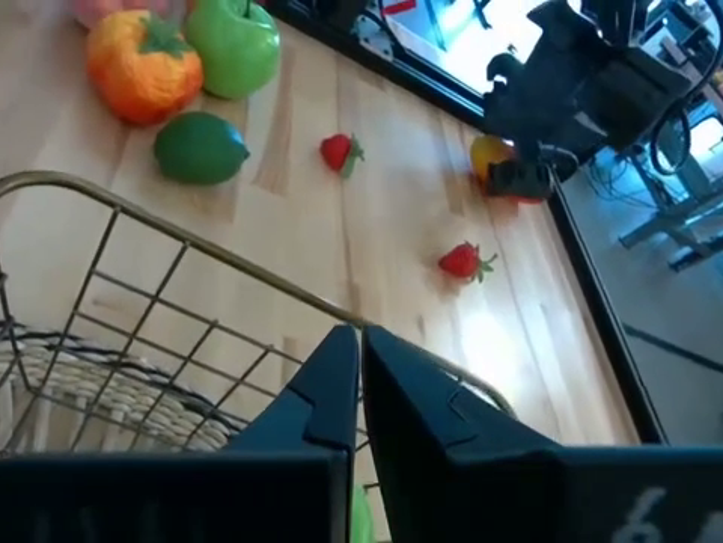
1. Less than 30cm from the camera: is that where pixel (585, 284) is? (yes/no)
no
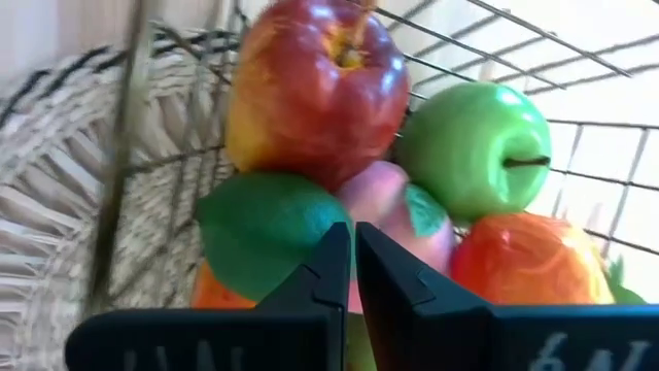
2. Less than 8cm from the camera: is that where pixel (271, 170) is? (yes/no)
no
